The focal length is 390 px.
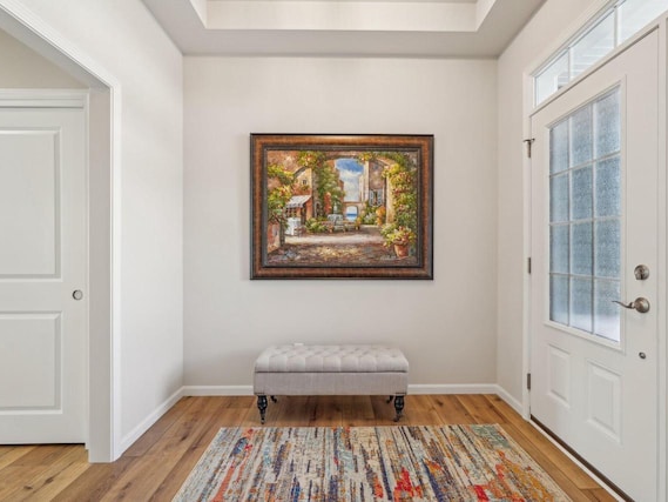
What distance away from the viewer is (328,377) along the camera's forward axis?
111 inches

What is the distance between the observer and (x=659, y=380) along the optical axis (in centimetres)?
169

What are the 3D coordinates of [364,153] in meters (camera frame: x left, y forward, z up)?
(-0.26, 3.34, 0.84)

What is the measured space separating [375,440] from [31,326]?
226cm

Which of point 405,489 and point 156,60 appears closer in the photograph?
point 405,489

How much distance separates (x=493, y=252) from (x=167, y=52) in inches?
123

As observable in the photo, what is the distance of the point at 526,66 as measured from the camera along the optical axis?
285 centimetres

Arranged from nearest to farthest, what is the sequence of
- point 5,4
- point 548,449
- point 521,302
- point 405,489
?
point 5,4 → point 405,489 → point 548,449 → point 521,302

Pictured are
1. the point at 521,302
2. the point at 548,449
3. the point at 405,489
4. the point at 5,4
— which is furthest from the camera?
the point at 521,302

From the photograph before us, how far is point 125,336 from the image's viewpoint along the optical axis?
2463 mm

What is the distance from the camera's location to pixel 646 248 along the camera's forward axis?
69.3 inches

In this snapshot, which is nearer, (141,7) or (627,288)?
(627,288)

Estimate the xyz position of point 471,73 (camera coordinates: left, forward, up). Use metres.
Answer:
(-1.19, 3.35, 1.54)

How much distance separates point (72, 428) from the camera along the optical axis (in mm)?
2480

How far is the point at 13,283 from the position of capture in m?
2.42

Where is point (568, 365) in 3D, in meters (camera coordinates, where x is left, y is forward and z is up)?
(-1.44, 2.36, -0.70)

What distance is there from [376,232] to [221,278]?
1389 millimetres

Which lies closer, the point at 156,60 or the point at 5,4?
the point at 5,4

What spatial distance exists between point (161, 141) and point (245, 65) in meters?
1.01

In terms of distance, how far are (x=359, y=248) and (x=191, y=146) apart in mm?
1685

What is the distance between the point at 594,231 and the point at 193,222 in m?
2.93

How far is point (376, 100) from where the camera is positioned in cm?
336

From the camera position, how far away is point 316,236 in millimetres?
3352
